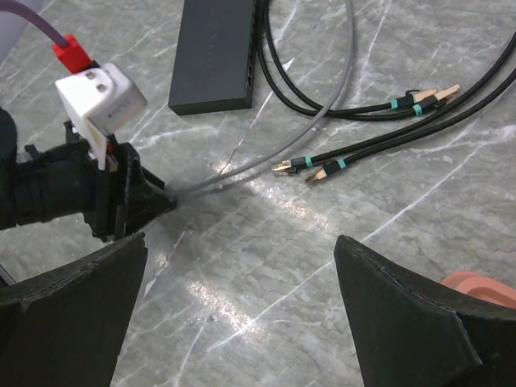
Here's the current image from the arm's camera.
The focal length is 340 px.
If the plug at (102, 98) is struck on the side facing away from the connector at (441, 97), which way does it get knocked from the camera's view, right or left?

right

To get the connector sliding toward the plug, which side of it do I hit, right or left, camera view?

right

